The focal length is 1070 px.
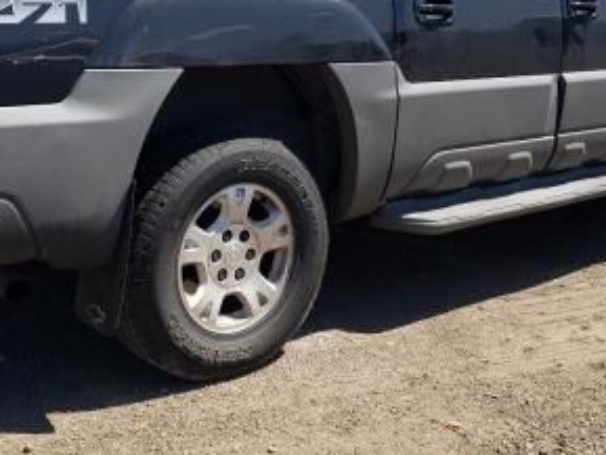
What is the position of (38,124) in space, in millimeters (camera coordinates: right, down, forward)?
(-767, -297, 3060)

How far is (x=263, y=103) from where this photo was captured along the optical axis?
12.8 ft

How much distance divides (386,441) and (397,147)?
45.8 inches

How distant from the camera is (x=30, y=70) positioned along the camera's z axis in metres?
3.04

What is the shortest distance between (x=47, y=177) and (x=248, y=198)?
2.64 ft

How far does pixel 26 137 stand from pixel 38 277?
176 cm

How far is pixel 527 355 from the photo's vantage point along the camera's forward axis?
4178 mm

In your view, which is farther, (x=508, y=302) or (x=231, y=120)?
(x=508, y=302)

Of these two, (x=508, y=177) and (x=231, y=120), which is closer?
(x=231, y=120)

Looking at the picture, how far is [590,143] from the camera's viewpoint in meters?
5.01

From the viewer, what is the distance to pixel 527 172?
4735 mm

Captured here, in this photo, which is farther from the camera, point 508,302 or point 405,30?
point 508,302

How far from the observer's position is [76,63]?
123 inches

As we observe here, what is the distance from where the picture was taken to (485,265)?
531cm

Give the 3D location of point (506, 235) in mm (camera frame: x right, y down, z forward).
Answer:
(1086, 38, 5856)

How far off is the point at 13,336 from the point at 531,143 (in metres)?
2.29

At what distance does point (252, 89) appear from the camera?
12.7ft

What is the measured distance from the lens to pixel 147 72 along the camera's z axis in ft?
10.7

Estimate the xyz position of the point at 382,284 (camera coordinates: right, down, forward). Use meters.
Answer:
(0.36, 0.25, 4.95)

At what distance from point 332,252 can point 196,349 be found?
1849mm

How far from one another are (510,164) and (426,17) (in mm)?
862
